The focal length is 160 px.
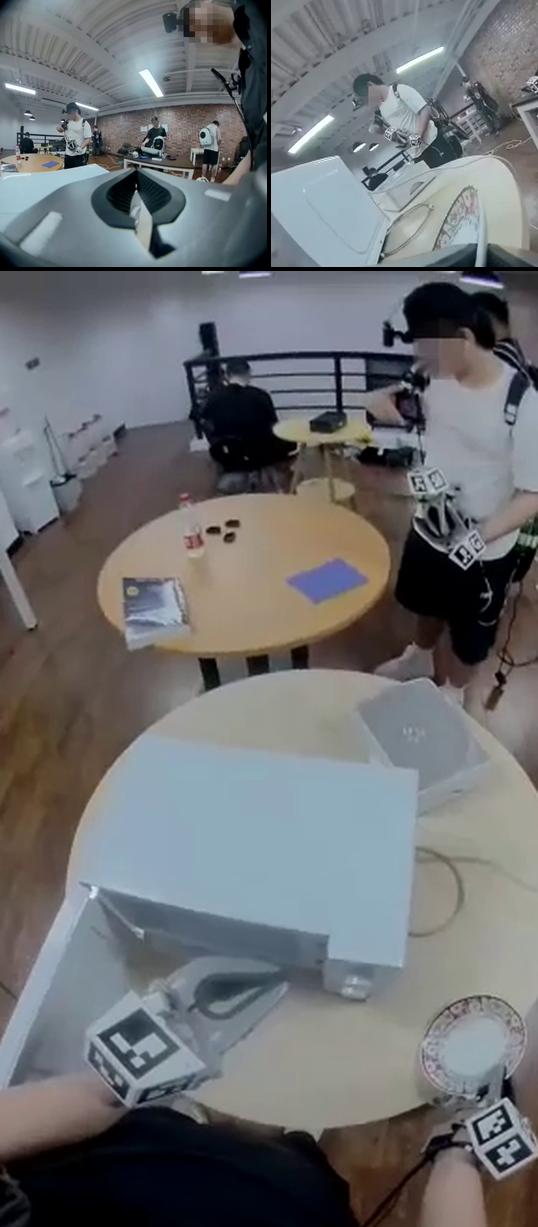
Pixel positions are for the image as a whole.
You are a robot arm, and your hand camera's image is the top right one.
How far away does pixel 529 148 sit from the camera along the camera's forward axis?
162.6 cm

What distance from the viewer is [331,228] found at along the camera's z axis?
289 millimetres

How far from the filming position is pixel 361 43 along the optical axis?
2870mm

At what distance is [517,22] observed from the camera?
219.2cm

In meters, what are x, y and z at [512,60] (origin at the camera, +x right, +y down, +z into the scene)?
(1.933, -1.555, 2.740)

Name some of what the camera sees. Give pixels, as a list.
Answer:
- plate [457,219]

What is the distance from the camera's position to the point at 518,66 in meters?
2.64

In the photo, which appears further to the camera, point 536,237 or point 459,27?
point 459,27

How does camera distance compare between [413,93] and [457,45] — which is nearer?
[413,93]

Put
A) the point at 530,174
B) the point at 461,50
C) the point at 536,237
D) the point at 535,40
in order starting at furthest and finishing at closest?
the point at 461,50 > the point at 535,40 > the point at 530,174 > the point at 536,237

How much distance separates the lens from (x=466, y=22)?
10.541 ft

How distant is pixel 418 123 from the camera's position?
137.3 centimetres

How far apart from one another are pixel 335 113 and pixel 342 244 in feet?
16.29

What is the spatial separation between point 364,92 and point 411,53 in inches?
129.75

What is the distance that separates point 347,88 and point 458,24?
2786 mm

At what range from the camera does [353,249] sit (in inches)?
11.30

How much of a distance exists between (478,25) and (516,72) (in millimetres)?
1351

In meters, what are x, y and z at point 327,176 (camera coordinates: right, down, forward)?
(-0.179, 0.090, 0.393)
